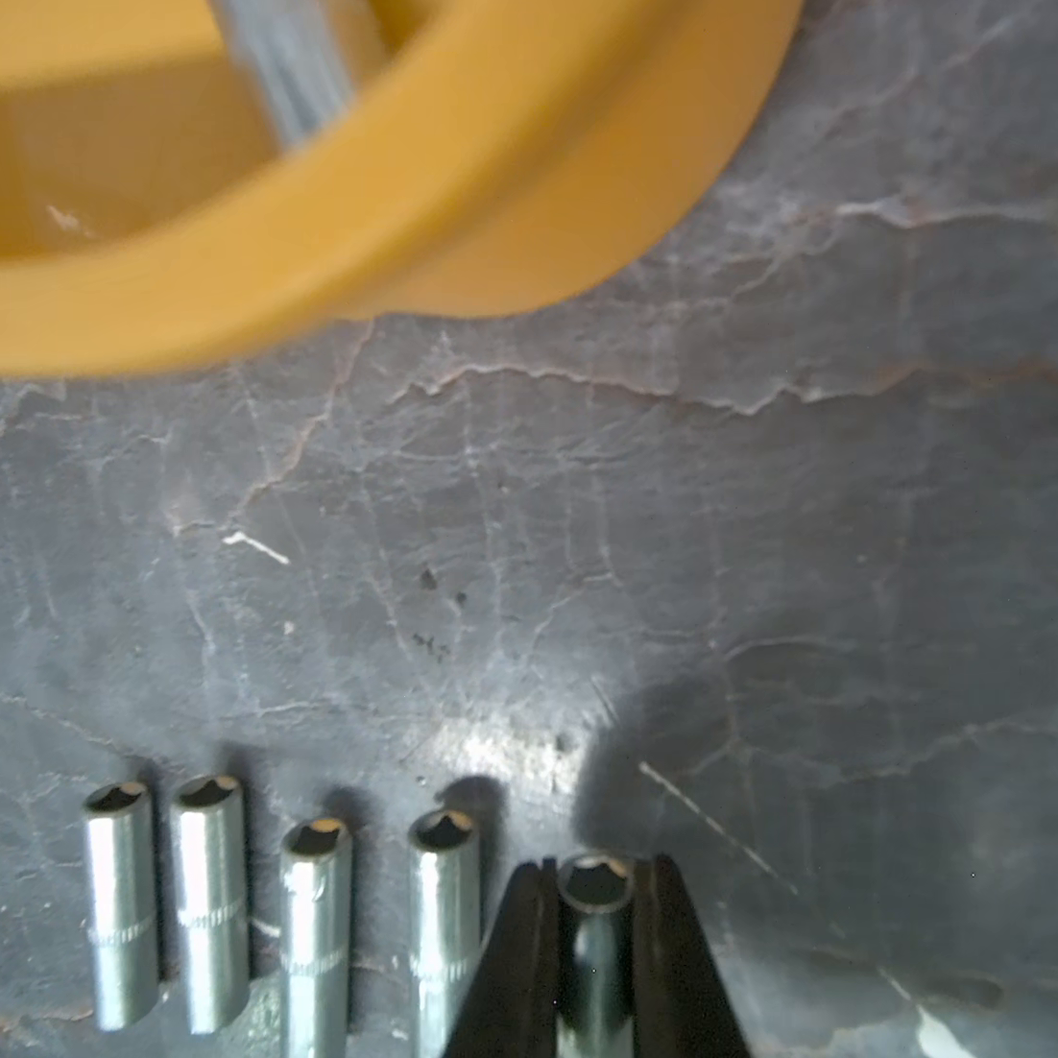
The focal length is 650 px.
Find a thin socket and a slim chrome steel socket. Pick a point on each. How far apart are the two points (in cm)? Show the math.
Thin socket: at (210, 802), depth ≈ 12.1 cm
Slim chrome steel socket: at (121, 853), depth ≈ 13.0 cm
Difference in the image plane ≈ 2.7 cm
Depth difference = 13.0 − 12.1 = 0.9 cm
Distance = √(difference in the image plane² + depth difference²) = √(2.7² + 0.9²) = 2.8 cm
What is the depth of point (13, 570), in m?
0.138
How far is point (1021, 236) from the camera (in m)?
0.077
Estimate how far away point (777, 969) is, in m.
0.100
